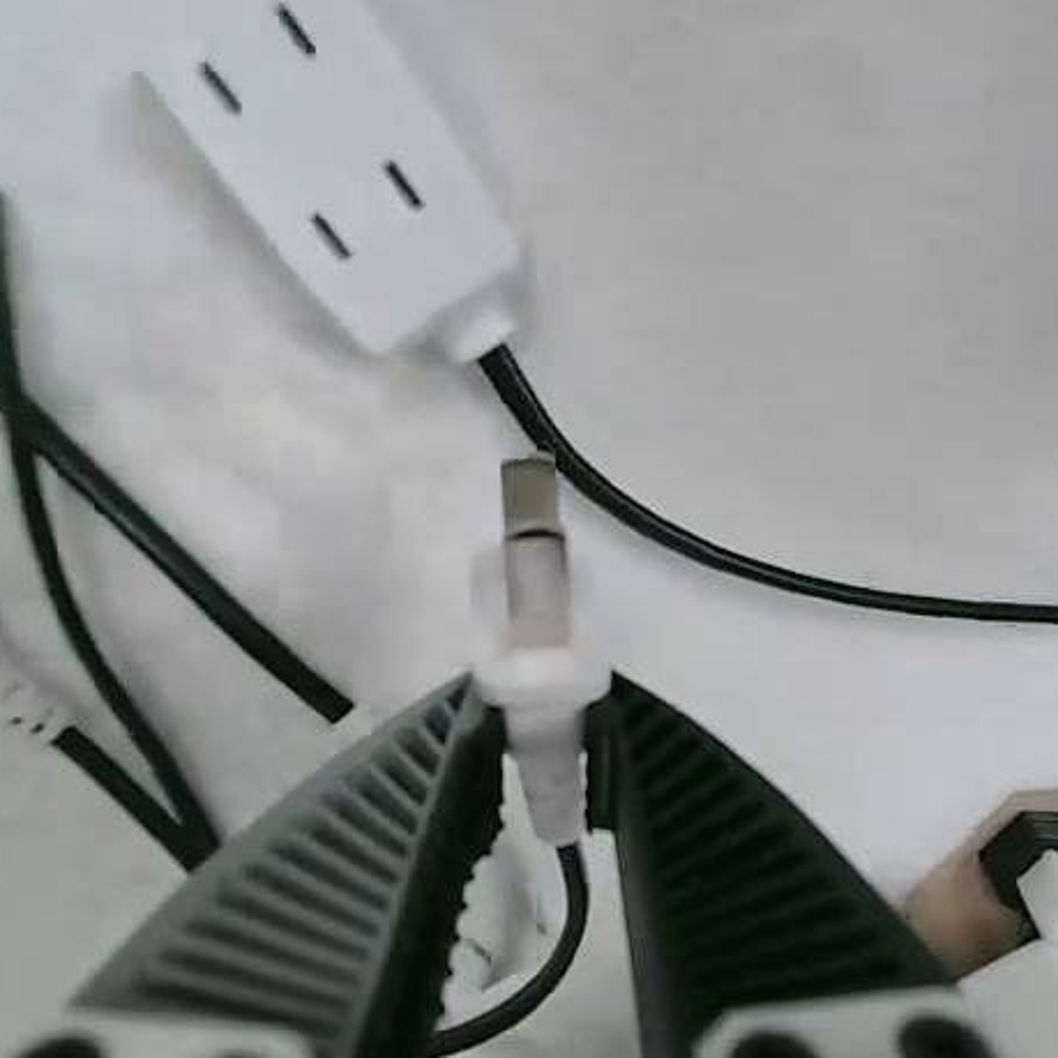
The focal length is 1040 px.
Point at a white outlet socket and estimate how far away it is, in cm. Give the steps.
Location: (333, 157)
Edges: (244, 211), (425, 92)
Span in pixels = √((425 − 244)² + (211 − 92)²) = 217 px
Real span ≈ 2.8 cm
Depth = focal length × real span / span in pixels = 1040 × 2.8 / 217 = 13.4 cm
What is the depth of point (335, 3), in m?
0.132
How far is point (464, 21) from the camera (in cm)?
14.7
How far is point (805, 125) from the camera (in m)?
0.152
